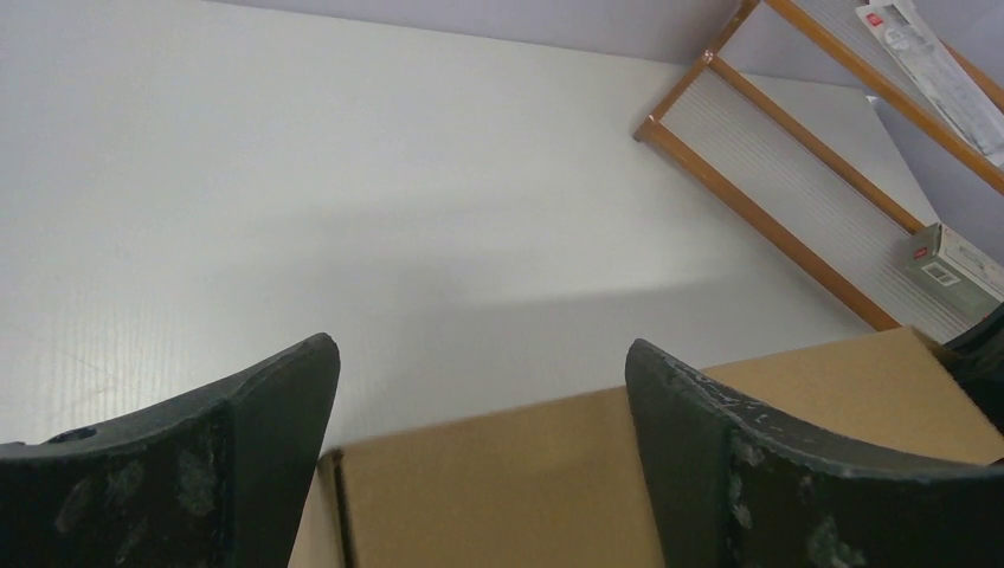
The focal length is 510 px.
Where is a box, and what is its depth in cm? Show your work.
Location: (953, 271)
Endpoints: (938, 295), (974, 247)
Apparent span = √((974 - 938)² + (295 - 247)²) = 60 px
Actual span ≈ 5.9 cm
Depth = focal length × actual span / apparent span = 510 × 5.9 / 60 = 50.1 cm
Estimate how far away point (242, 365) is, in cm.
30.8
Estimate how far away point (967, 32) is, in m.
0.63
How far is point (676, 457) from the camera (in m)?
0.11
